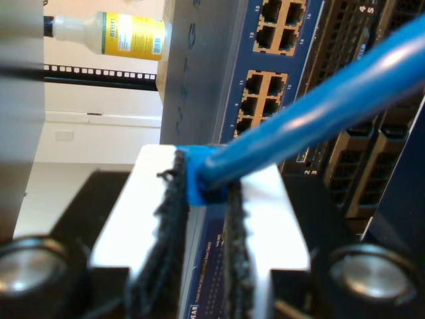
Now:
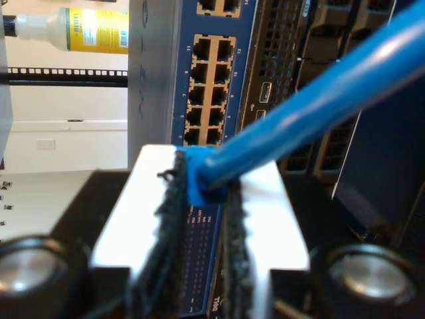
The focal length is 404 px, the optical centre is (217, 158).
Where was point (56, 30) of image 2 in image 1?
[92, 34]
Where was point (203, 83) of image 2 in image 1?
[251, 115]
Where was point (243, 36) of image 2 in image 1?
[294, 74]
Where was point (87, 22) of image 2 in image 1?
[123, 28]
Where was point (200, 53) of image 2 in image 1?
[252, 87]
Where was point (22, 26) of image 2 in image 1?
[59, 28]
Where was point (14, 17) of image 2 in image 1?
[52, 18]
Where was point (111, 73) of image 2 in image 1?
[139, 76]
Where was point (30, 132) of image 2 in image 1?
[50, 122]
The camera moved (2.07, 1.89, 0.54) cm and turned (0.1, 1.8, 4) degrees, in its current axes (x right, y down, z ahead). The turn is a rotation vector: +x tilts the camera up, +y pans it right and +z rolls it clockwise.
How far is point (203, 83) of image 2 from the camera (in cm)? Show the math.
Match in image 1: (251, 115)
Lens distortion: small
Without the rotation = (251, 115) rotated by (-0.1, -1.8, -4) degrees = (235, 114)
Parallax in x = 235 - 203 = 32 px
Pixels from centre = 235 - 217 = 18 px
Depth = (focal length × move right - pixels from centre × move ahead) / parallax = (404 × 2.07 - 18 × 0.54) / 32 = (836.28 - 9.72) / 32 = 826.56 / 32 = 25.8 cm
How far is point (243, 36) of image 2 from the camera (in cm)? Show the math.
Match in image 1: (294, 74)
Lens distortion: small
Without the rotation = (294, 74) rotated by (-0.1, -1.8, -4) degrees = (275, 70)
Parallax in y = 70 - 36 = 34 px
Pixels from centre = 70 - 158 = -88 px
Depth = (focal length × move down - pixels from centre × move ahead) / parallax = (404 × 1.89 - (-88) × 0.54) / 34 = (763.56 - (-47.52)) / 34 = 811.08 / 34 = 23.9 cm
